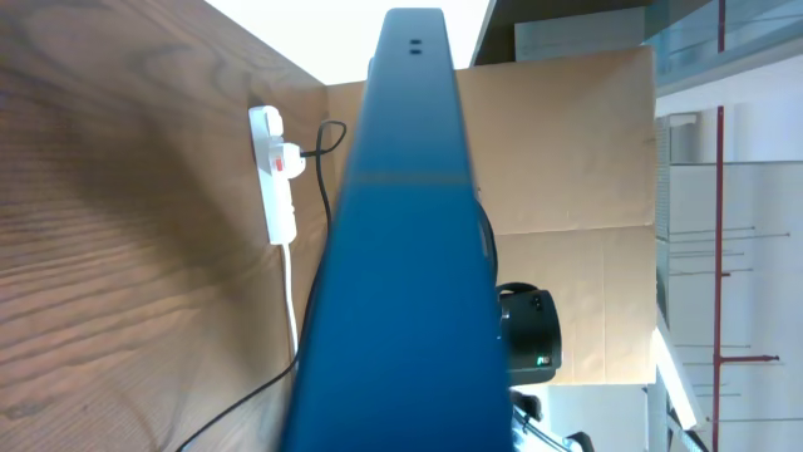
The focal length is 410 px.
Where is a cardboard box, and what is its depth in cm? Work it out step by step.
Position in the image: (556, 112)
Endpoints: (553, 59), (591, 383)
Apparent size = sqrt((591 - 553)^2 + (383 - 59)^2) = 326 px
Real size: about 79.5 cm
Distance = focal length * real size / apparent size = 410 * 79.5 / 326 = 100.0 cm
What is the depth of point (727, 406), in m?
3.052
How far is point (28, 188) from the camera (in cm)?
26.0
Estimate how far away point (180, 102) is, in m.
0.425
